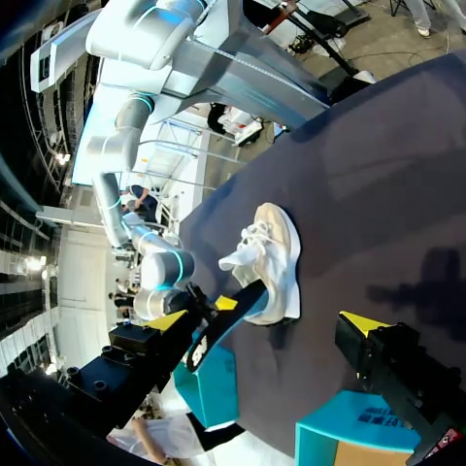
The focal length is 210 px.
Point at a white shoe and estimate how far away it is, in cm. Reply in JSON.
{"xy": [267, 254], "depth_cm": 42.0}
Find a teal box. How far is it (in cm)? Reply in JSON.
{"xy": [209, 390], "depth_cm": 51.6}
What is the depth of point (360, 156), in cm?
36.2
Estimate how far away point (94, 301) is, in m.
5.014
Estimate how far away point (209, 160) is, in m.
3.139
